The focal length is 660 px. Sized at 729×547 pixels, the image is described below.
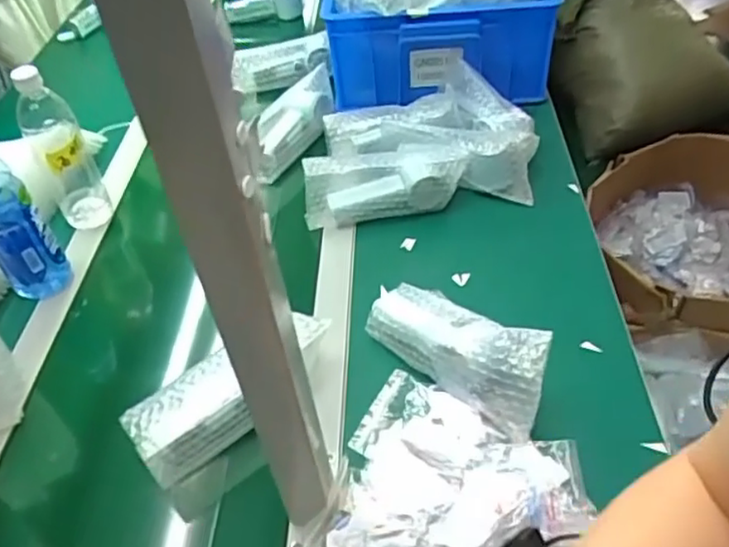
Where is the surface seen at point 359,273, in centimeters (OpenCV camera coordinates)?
(-0.6, 0.1, 83.9)

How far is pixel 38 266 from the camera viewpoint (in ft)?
2.562

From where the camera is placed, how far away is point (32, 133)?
0.843 metres

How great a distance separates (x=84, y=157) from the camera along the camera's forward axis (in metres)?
0.843

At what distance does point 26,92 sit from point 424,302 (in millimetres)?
527

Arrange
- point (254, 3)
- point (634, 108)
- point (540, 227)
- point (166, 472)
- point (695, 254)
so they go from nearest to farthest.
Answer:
point (166, 472) → point (540, 227) → point (254, 3) → point (695, 254) → point (634, 108)

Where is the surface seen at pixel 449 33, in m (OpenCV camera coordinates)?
(0.122, -0.343, 0.944)

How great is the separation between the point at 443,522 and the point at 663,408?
68.8 centimetres

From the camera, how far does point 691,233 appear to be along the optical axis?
146.3 cm

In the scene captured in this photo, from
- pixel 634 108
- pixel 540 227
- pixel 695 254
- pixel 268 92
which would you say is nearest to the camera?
pixel 540 227

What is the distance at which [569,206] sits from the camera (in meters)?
0.863

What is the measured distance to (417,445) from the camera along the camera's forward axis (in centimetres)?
59.2

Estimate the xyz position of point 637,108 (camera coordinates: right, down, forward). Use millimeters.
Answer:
(814, -493, 1971)

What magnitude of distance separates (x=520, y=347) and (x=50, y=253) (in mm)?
559

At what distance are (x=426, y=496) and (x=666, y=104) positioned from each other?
1.834 metres

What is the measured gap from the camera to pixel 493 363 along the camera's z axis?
1.941 ft

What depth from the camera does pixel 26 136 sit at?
83.6 centimetres

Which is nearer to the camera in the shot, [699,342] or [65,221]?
[65,221]

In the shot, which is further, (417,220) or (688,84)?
(688,84)

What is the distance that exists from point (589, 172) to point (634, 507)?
6.189 ft

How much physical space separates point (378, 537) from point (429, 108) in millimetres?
583

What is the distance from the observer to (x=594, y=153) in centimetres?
202.8
